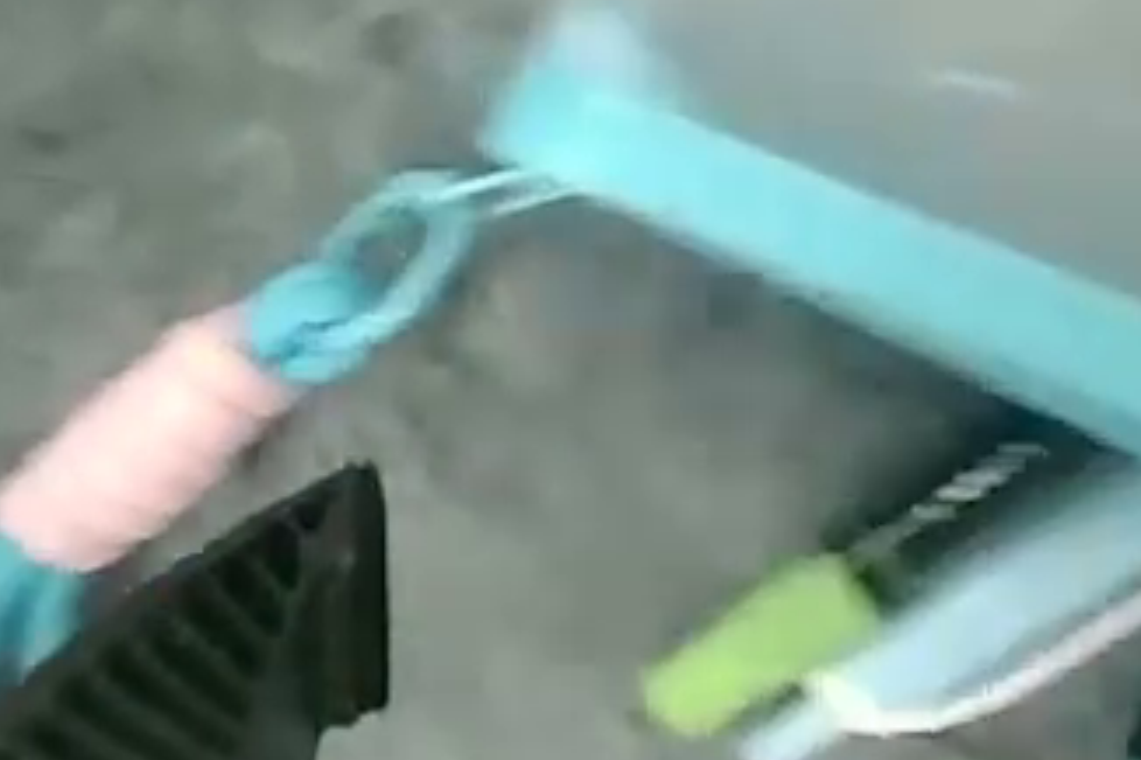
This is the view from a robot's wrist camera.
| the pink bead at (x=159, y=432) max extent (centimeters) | 3 |
